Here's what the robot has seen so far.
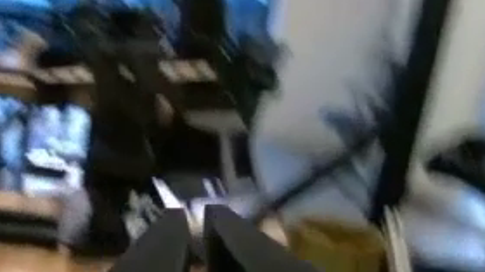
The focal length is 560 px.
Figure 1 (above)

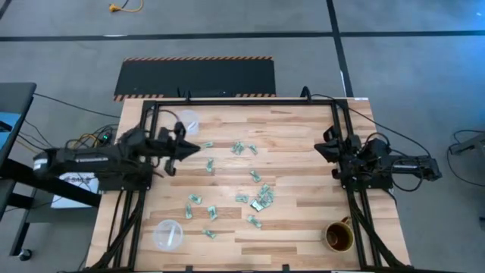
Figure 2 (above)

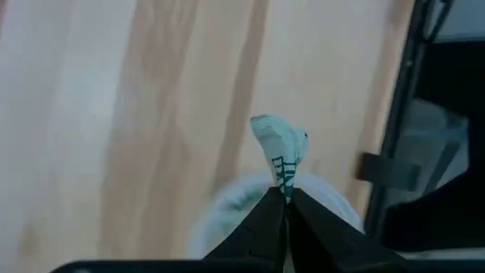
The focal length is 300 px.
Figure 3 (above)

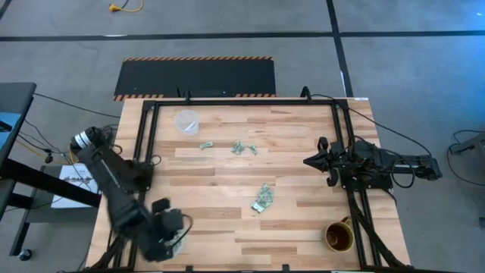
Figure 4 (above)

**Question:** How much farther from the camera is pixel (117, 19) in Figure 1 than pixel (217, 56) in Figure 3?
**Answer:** 0.33 m.

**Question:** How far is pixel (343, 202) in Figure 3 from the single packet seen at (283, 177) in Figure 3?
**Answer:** 0.19 m.

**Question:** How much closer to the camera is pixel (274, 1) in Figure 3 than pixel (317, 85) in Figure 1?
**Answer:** 4.10 m.

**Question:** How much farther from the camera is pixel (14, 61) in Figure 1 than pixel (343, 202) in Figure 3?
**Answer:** 1.92 m.

